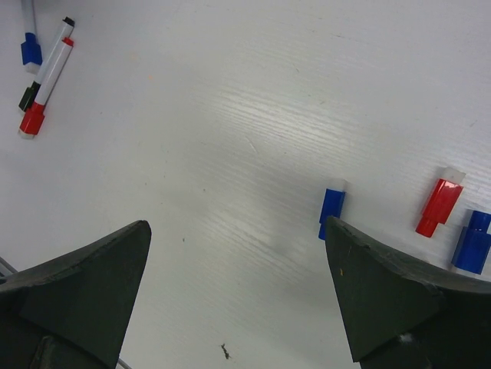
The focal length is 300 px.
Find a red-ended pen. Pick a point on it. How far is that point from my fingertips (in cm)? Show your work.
Where the fingertips would meet: pixel (236, 226), depth: about 14.9 cm
Red-ended pen: pixel (447, 190), depth: about 16.3 cm
Ahead = object depth - fingertip depth = 16.3 - 14.9 = 1.4 cm
Right of the fingertips: about 11.4 cm
Down from the fingertips: about -1.7 cm
Distance = sqrt(ahead^2 + right^2 + down^2) = sqrt(1.4^2 + 11.4^2 + (-1.7)^2) = 11.6 cm
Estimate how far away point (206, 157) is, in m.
0.234
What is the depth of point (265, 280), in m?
0.216
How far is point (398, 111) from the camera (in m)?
0.183
